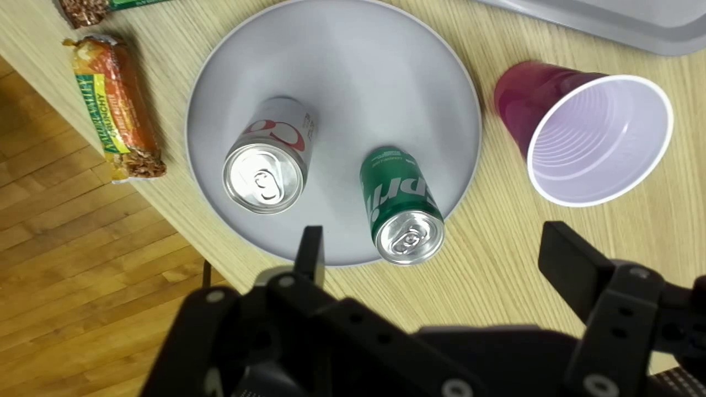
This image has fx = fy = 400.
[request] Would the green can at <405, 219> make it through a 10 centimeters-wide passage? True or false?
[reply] true
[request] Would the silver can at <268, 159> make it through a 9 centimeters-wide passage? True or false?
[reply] true
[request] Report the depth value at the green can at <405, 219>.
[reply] about 29.0 centimeters
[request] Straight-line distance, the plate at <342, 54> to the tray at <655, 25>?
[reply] about 25.8 centimeters
